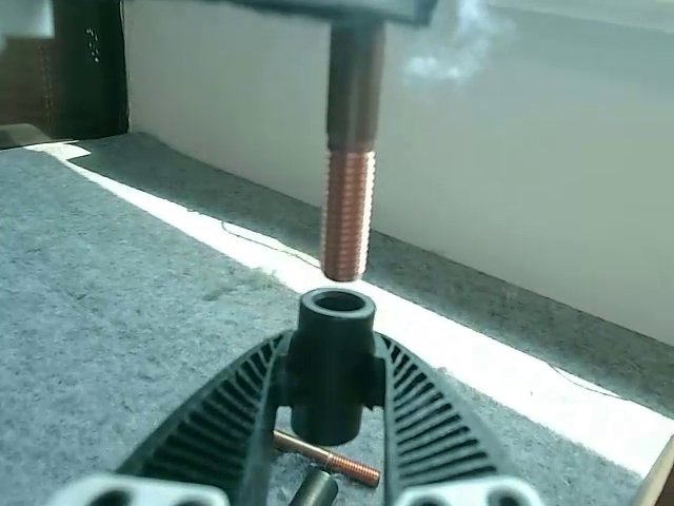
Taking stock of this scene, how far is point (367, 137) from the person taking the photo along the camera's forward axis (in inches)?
3.98

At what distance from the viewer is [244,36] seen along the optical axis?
580 millimetres

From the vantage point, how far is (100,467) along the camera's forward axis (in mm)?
244

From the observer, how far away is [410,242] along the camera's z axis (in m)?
0.542

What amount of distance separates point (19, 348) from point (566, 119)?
46.0 centimetres

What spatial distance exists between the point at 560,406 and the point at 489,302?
131mm

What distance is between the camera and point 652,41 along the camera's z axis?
0.376 metres

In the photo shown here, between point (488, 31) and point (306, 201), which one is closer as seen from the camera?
point (488, 31)

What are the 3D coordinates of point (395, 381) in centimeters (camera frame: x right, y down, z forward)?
(1.0, 2.8, 10.5)

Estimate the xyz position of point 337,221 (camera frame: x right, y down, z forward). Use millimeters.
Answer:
(-3, -8, 116)

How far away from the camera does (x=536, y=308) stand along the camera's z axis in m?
0.452

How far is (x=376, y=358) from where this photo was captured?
11.8 cm

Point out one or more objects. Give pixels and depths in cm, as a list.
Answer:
- sleeve (334, 369): 11.6 cm

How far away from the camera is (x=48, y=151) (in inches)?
24.88

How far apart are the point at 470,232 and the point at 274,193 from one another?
0.841 ft

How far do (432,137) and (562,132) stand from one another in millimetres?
125

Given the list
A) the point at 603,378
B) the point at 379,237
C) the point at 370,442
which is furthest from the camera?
the point at 379,237

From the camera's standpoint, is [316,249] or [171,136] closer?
[316,249]
